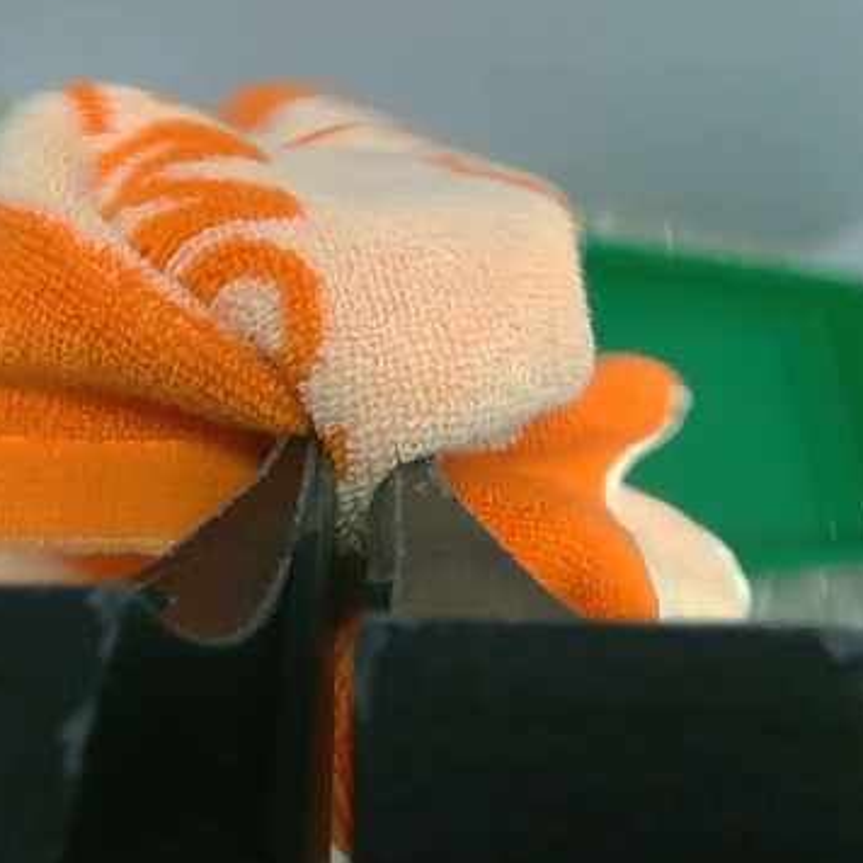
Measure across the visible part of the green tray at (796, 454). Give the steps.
Real size ~ 24.5 cm
Opposite edges: (730, 259), (804, 565)
Apparent size = sqrt((804 - 730)**2 + (565 - 259)**2) = 315 px
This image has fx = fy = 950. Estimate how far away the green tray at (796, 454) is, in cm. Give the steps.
Distance = focal length * real size / apparent size = 950 * 24.5 / 315 = 73.9 cm
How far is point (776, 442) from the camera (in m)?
0.80
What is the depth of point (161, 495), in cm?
13.8
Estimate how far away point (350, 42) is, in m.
0.55
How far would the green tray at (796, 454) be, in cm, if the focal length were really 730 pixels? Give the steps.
Distance = focal length * real size / apparent size = 730 * 24.5 / 315 = 56.8 cm
